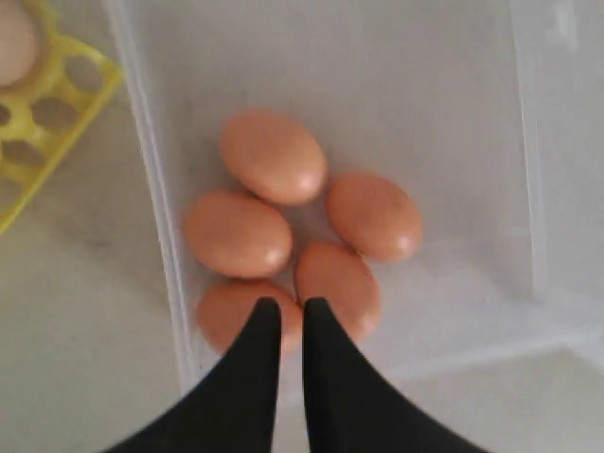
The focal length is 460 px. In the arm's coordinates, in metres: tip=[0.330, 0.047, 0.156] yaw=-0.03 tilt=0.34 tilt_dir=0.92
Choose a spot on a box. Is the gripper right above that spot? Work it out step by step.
Box: pixel (453, 85)
Going straight down, the gripper lands at: (250, 250)
Error right in the image ≈ 0.133 m
Error up in the image ≈ 0.096 m
Image right, in the arm's axes = (cos(yaw), sin(yaw)) = (cos(-0.03), sin(-0.03)) = (1.000, -0.030)
Image up, in the arm's axes = (-sin(yaw), cos(yaw)) = (0.030, 1.000)
Move = error right × image right + error up × image up = 0.133 × (1.000, -0.030) + 0.096 × (0.030, 1.000) = (0.136, 0.092) m
New position = tip + move = (0.330, 0.047) + (0.136, 0.092) = (0.466, 0.139) m
Length of the move = √(0.136² + 0.092²) = 0.164 m
Lined up (within 0.02 m)? 0.164 ≥ 0.02, so no
